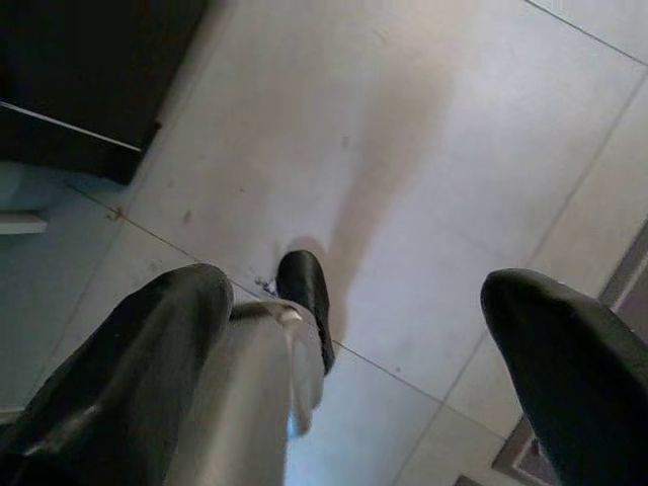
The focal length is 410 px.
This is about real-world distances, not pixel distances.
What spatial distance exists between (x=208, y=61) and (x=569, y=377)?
2.108ft

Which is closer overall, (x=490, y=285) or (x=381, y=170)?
(x=490, y=285)

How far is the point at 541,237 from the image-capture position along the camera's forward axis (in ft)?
1.943

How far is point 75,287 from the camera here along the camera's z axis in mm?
668

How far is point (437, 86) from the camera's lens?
589mm

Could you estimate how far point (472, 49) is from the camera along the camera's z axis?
1.910ft

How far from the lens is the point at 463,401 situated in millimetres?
619

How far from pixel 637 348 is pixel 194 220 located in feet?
2.049

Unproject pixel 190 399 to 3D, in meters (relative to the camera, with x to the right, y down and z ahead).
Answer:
(-0.027, 0.033, 0.083)

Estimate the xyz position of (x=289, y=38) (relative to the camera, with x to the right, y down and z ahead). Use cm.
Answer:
(-5.2, -29.1, 59.3)

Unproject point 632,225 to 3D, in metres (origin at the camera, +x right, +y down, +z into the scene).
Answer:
(0.442, -0.019, 0.583)

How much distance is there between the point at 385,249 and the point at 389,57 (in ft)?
0.917

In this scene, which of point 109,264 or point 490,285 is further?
point 109,264

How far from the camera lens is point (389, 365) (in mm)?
625

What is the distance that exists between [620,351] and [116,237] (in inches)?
27.37

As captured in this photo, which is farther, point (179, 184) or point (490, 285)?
point (179, 184)

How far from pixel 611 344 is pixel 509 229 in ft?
1.890

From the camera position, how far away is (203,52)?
0.601 meters

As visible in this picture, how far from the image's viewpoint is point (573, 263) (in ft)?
1.944

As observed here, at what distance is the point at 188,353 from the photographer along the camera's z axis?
0.263 feet

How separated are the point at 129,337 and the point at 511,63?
653 millimetres
